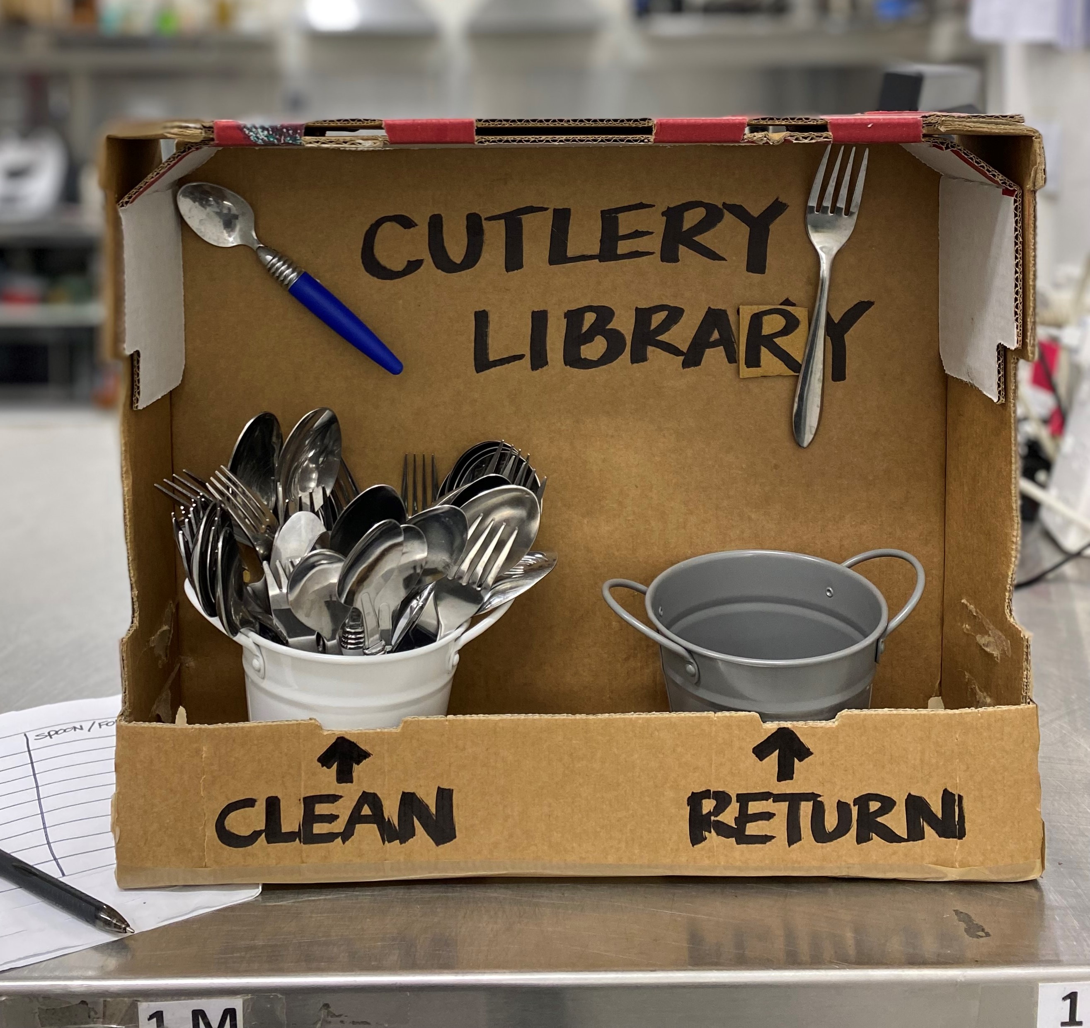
Checking: how far is point 273,591 from my camera right now?
101.3 cm
In terms of distance from the camera, does the cardboard box exceed point 1007,193? (Y/N)
Y
In the actual world, the cardboard box at 607,500 is how far from the spoon with blue handle at 306,289?
23.7 cm
What's the distance from my viewpoint to the metal fork at 826,245?
109.6 cm
what is distance of the spoon with blue handle at 306,289 to the camera
107.7 cm
The gray metal bucket at 767,630 to the metal fork at 826,245, how far?
24.7 cm
